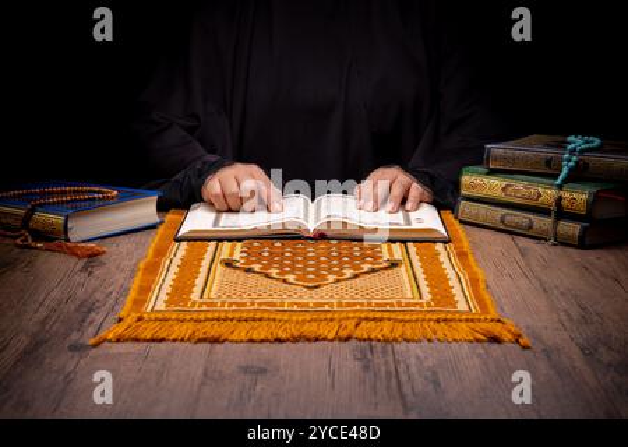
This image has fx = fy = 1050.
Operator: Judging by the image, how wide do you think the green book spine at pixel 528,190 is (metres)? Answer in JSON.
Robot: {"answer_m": 0.04}
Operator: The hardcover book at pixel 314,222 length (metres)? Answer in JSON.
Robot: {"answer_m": 0.34}
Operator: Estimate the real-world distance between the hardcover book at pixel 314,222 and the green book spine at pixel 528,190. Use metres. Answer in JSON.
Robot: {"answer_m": 0.28}
